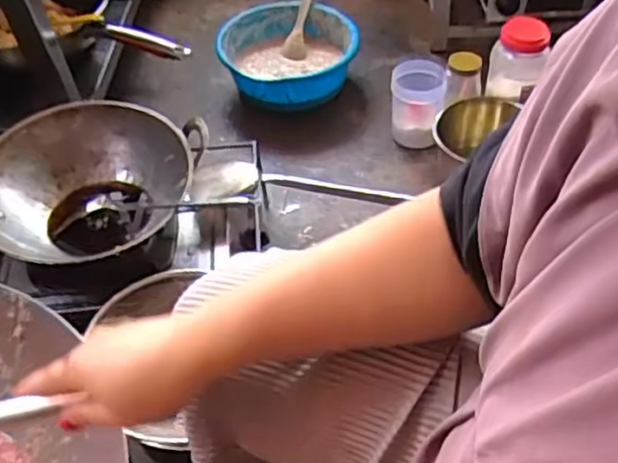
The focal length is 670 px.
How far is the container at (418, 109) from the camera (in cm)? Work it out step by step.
Edge pixels: (418, 57), (418, 150)
Physical size ≈ 17.3 cm
Apparent size = 150 − 57 = 93 px
Depth = focal length × physical size ÷ apparent size = 670 × 17.3 ÷ 93 = 124.6 cm
